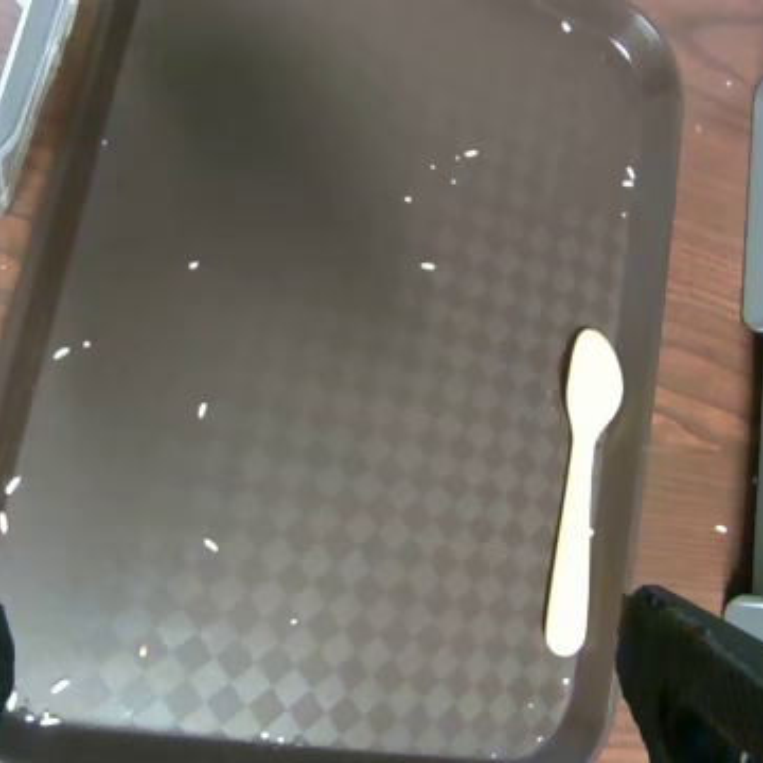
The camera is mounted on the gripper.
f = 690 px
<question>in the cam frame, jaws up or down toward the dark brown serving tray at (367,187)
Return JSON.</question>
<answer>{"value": "up"}</answer>
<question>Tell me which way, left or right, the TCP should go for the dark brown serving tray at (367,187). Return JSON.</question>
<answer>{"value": "right"}</answer>
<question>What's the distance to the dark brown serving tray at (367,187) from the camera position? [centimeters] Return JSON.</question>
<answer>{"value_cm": 32.3}</answer>
